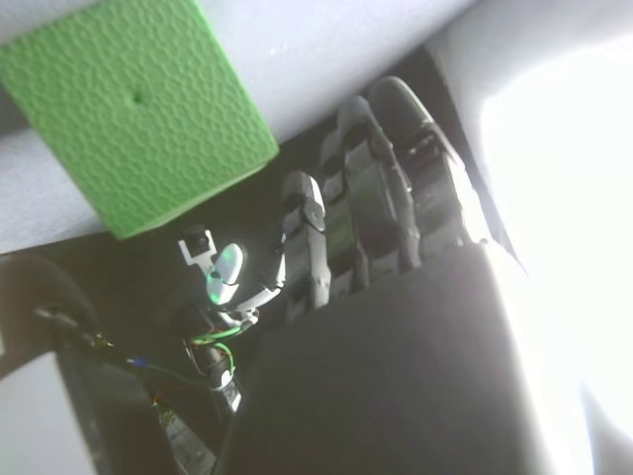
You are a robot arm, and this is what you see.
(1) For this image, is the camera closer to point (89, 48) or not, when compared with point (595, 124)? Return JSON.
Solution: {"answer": true}
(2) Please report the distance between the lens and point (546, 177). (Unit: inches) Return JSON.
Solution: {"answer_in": 19.3}
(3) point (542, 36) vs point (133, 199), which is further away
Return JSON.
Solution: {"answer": "point (542, 36)"}
